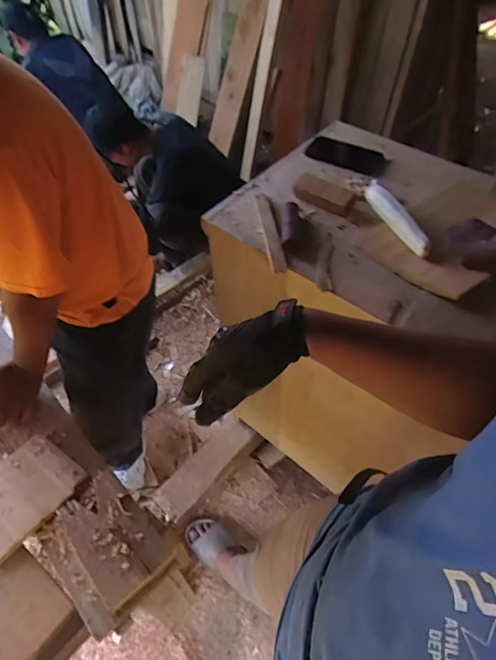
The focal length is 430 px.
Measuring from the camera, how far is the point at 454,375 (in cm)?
43.1

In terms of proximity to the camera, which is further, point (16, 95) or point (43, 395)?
point (43, 395)

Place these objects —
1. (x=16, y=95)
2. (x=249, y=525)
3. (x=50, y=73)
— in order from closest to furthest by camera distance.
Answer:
(x=16, y=95) → (x=249, y=525) → (x=50, y=73)

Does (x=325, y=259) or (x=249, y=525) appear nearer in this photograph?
(x=325, y=259)

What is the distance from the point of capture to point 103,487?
0.79 m

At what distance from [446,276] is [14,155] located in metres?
0.64

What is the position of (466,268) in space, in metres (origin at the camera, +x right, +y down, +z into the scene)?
(0.348, -0.098, 0.695)

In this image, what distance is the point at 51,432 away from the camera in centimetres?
86.4

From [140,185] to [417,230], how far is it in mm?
1475

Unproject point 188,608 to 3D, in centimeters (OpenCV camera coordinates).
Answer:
(-17.6, 82.2, 128.4)

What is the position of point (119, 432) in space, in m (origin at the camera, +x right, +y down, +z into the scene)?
(-0.357, 0.287, 1.210)

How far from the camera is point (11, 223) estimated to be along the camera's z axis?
23.04 inches

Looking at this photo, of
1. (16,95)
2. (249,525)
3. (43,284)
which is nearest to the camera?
(16,95)

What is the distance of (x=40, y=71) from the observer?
90.82 inches

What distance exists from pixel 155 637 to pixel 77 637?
0.70 meters

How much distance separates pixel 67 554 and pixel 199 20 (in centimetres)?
243.6

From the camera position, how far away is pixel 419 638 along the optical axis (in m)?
0.27

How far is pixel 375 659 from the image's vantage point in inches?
11.44

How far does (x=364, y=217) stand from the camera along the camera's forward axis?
2.724ft

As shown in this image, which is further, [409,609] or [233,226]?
[233,226]

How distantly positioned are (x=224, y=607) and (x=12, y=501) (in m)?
0.83

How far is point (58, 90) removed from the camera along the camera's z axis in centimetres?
235.9

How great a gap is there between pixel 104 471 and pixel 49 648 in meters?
0.27
